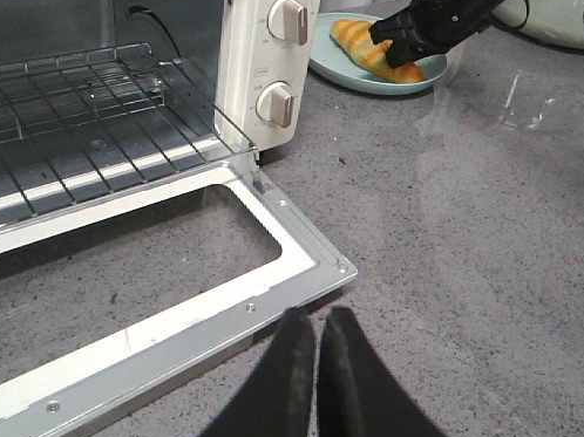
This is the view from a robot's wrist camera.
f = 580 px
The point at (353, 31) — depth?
Close to 28 in.

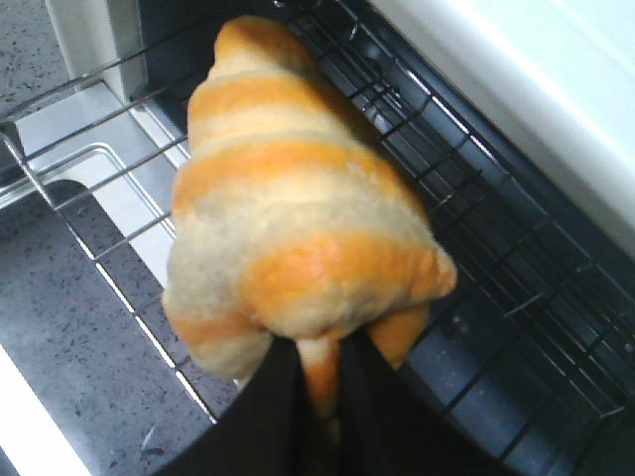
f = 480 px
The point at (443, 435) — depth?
Close to 3 in.

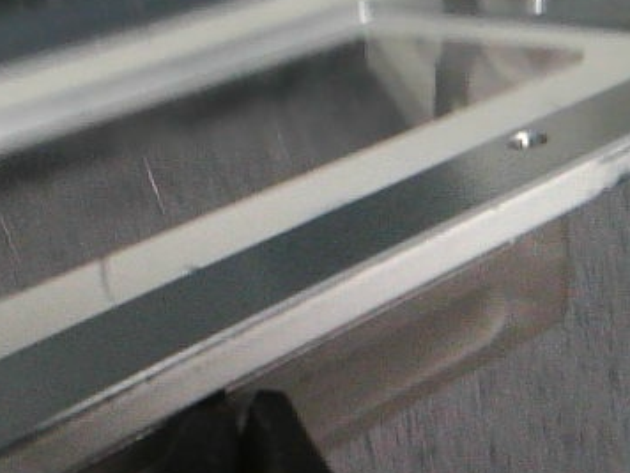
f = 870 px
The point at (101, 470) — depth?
Close to 5 in.

